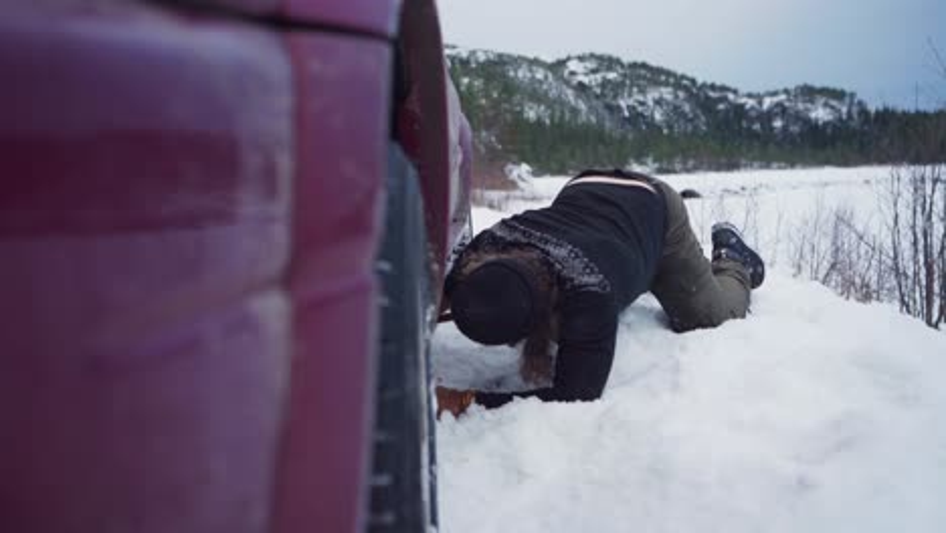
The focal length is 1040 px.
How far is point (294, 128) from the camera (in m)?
1.441
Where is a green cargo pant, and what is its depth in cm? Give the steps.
Pixel: (696, 275)
Opposite edges: (655, 180), (718, 324)
Size in pixels = √((718 - 655)² + (324 - 180)²) = 157 px
True size ≈ 52.0 cm
Distance from the camera = focal length × true size / size in pixels = 1040 × 52.0 / 157 = 344.5 cm
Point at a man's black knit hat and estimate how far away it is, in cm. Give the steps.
Pixel: (496, 303)
Opposite edges: (459, 330), (532, 275)
Size in pixels = √((532 - 459)² + (330 - 275)²) = 91 px
True size ≈ 23.7 cm
Distance from the camera = focal length × true size / size in pixels = 1040 × 23.7 / 91 = 270.9 cm
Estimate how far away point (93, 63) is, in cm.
136.7
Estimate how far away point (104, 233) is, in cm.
137.1
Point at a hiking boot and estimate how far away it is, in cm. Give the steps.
Pixel: (738, 251)
Opposite edges: (714, 225), (763, 279)
Size in pixels = √((763 - 714)² + (279 - 225)²) = 73 px
True size ≈ 28.7 cm
Distance from the camera = focal length × true size / size in pixels = 1040 × 28.7 / 73 = 408.9 cm
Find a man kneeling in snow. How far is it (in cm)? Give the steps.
Pixel: (591, 279)
Opposite edges: (457, 328), (736, 231)
Size in pixels = √((736 - 457)² + (328 - 231)²) = 295 px
True size ≈ 83.5 cm
Distance from the camera = focal length × true size / size in pixels = 1040 × 83.5 / 295 = 294.4 cm
